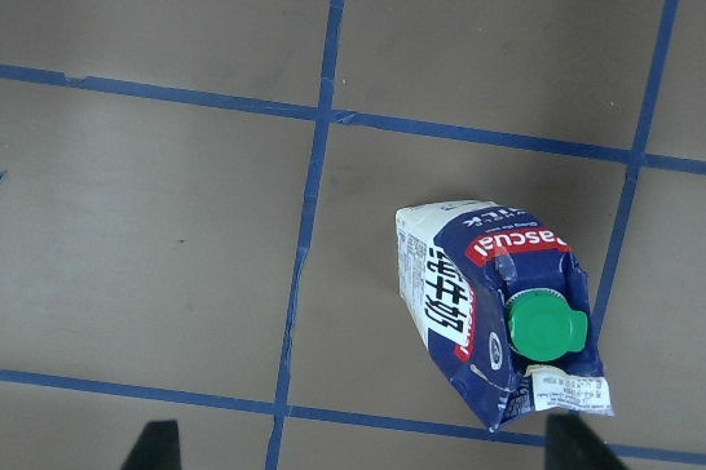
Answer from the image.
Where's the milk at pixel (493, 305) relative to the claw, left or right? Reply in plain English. To center on the milk at pixel (493, 305), the arm must translate right.
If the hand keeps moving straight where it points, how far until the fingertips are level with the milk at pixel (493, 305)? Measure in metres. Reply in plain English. The fingertips would come level with the milk at pixel (493, 305) after a forward move of 0.122 metres.
